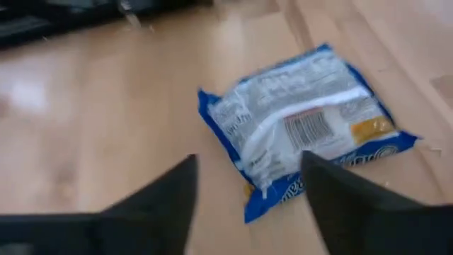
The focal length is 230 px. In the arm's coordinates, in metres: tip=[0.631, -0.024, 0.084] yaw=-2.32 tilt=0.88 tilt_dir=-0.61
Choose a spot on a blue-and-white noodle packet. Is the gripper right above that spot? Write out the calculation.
Blue-and-white noodle packet: at (304, 106)
Spot straight below the gripper: (255, 196)
Offset right in the image ~ 0.039 m
Offset up in the image ~ 0.057 m
Image right, in the arm's axes = (cos(yaw), sin(yaw)) = (cos(-2.32), sin(-2.32)) = (-0.681, -0.732)
Image up, in the arm's axes = (-sin(yaw), cos(yaw)) = (0.732, -0.681)
Move = offset right * image right + offset up * image up = 0.039 * (-0.681, -0.732) + 0.057 * (0.732, -0.681) = (0.015, -0.067) m
Target = tip + move = (0.631, -0.024) + (0.015, -0.067) = (0.646, -0.091) m
Distance to move = sqrt(0.015**2 + (-0.067)**2) = 0.069 m
Lined up (within 0.02 m)? 0.069 >= 0.02, so no
